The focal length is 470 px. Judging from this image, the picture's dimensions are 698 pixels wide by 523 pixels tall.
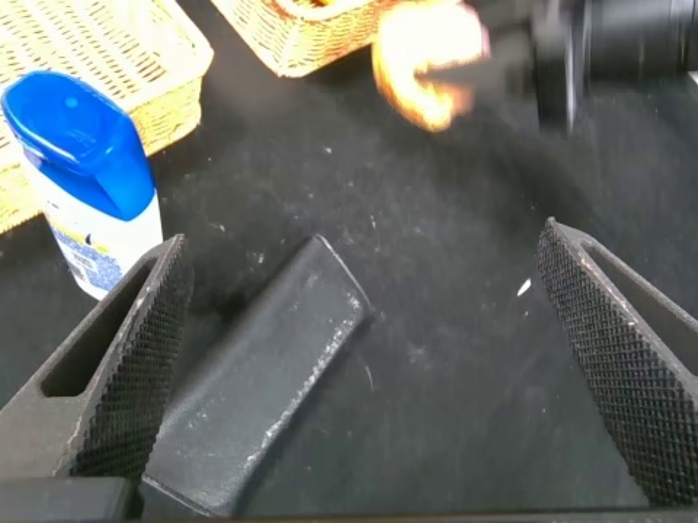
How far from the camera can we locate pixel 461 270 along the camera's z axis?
403mm

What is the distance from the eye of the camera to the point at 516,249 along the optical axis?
0.43m

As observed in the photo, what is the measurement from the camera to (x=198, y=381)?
10.30 inches

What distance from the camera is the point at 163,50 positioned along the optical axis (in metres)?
0.34

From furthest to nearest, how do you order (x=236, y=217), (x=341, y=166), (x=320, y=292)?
1. (x=341, y=166)
2. (x=236, y=217)
3. (x=320, y=292)

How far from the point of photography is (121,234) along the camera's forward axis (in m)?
0.20

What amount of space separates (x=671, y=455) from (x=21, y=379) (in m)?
0.30

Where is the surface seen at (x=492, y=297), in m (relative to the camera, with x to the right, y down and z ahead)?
(0.121, 0.030, 0.405)

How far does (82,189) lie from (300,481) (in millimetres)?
218

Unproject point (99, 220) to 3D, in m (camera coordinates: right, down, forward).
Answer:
(-0.100, -0.017, 0.184)

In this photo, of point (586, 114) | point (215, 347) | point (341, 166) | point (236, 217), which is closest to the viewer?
point (215, 347)

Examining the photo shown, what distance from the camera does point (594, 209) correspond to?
49.3cm

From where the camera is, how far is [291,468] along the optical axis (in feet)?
0.97

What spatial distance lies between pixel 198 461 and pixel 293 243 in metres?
0.17

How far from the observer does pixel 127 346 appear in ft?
0.27

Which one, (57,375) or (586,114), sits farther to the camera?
(586,114)

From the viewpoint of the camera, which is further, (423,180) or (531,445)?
(423,180)

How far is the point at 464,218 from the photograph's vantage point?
42.6cm

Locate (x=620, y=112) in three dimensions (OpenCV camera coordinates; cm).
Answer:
(32.5, -17.9, 57.4)

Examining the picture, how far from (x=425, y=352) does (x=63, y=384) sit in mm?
309

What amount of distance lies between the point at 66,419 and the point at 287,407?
0.732ft

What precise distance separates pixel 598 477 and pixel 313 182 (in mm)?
324

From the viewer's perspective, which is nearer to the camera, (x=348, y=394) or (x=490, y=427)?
(x=348, y=394)
